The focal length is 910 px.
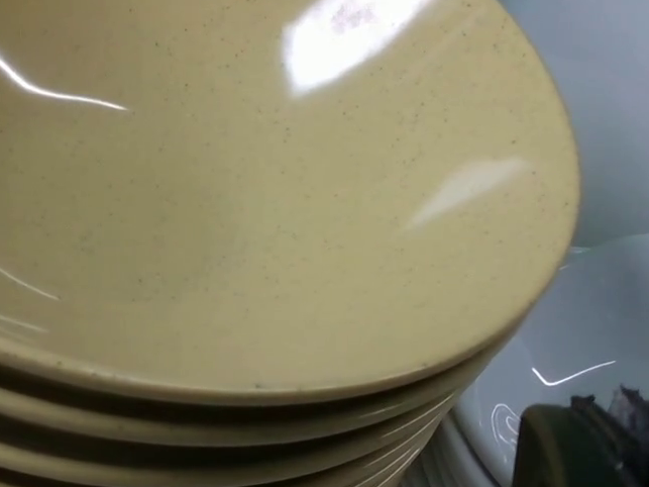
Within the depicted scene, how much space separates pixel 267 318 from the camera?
9.82 inches

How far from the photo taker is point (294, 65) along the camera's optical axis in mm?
303

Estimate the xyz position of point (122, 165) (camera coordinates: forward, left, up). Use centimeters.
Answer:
(28.6, 6.4, 2.5)

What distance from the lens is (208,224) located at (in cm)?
28.0

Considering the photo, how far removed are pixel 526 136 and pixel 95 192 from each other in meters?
0.128

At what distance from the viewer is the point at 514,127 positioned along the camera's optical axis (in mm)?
259

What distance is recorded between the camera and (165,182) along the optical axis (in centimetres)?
28.7

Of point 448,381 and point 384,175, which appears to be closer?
point 448,381

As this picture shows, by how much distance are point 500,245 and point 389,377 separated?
79 mm

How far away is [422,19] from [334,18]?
30 millimetres

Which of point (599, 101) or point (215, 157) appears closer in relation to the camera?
point (215, 157)

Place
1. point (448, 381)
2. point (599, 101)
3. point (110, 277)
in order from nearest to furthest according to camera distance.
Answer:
point (448, 381) < point (110, 277) < point (599, 101)

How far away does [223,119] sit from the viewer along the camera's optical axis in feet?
0.991

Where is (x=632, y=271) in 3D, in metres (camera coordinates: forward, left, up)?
(0.326, -0.106, -0.010)

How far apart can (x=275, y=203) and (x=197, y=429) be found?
5.63 inches

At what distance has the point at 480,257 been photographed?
0.232 metres

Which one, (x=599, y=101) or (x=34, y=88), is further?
(x=599, y=101)

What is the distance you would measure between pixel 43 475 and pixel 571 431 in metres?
0.094

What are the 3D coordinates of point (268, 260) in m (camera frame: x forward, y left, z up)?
(0.273, 0.017, -0.005)

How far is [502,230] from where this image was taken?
0.236 meters

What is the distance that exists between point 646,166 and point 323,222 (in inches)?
8.44

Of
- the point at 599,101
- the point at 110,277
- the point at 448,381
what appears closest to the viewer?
the point at 448,381

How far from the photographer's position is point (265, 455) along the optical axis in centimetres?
16.8
